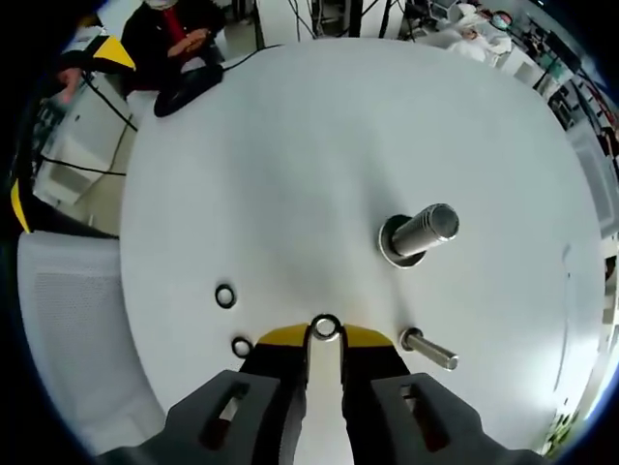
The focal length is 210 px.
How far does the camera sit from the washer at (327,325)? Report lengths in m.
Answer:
Maybe 0.122 metres.
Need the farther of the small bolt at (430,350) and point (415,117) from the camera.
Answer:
Point (415,117) is further away.
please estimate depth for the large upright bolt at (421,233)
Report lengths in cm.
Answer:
Estimated at 8.8 centimetres.
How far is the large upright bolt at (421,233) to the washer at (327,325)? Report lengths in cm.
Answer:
Estimated: 8.0 centimetres.
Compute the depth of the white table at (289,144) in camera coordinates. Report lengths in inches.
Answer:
Maybe 6.4 inches.
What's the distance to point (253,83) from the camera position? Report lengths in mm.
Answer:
I'd say 185 millimetres.
